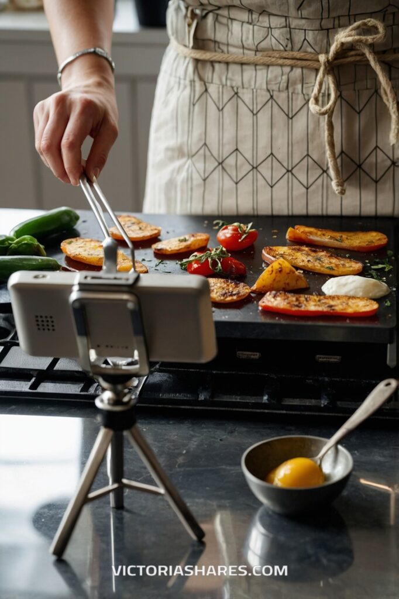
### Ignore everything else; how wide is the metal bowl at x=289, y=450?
85 millimetres, roughly.

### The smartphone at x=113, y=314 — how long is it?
Around 147 millimetres, longest side.

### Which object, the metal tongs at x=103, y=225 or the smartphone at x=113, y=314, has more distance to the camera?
The metal tongs, I'd say.

